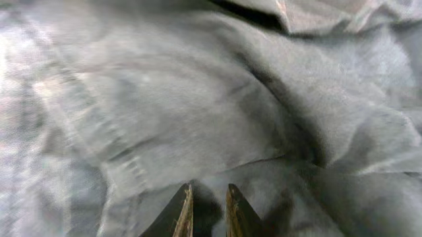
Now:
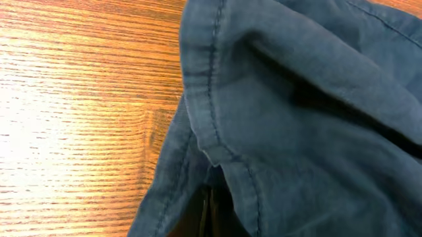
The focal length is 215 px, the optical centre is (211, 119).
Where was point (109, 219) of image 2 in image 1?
out of view
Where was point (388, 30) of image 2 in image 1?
out of view
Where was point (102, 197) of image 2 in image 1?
out of view
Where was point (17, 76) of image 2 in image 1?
out of view
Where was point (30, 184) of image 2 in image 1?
out of view
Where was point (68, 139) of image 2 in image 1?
out of view
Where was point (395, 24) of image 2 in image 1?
out of view
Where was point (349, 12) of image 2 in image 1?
out of view
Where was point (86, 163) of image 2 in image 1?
out of view
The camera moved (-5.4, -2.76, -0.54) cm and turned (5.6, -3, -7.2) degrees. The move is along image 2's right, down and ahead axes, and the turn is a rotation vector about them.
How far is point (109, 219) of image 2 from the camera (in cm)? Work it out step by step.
Same point in image 1: out of view, so can't triangulate
Depth ≈ 9.1 cm
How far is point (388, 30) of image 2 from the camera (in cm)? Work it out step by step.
Same point in image 1: out of view, so can't triangulate
Depth ≈ 15.0 cm
